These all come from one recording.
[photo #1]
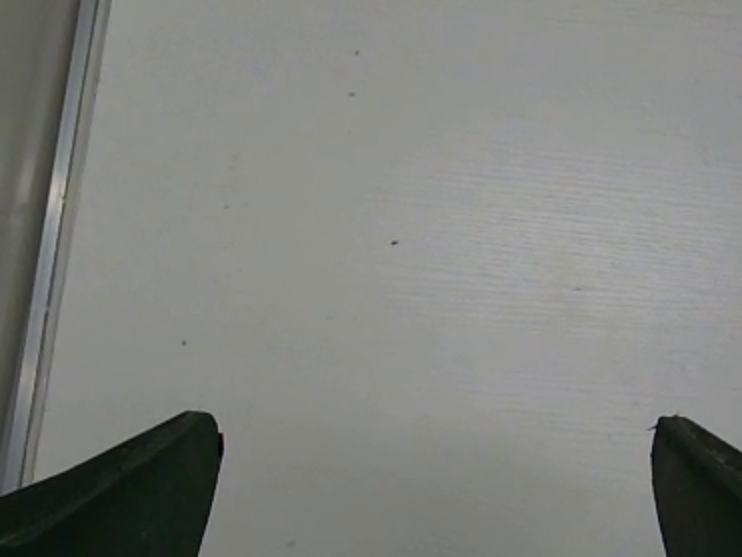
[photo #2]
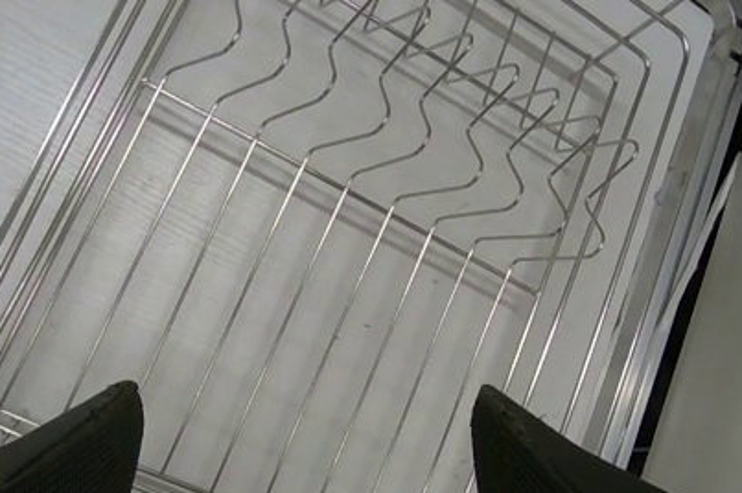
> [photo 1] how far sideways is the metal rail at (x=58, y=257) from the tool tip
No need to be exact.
left by 235 millimeters
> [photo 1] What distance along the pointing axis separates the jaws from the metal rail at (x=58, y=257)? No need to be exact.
approximately 252 millimeters
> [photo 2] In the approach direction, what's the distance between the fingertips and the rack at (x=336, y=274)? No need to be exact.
approximately 226 millimeters
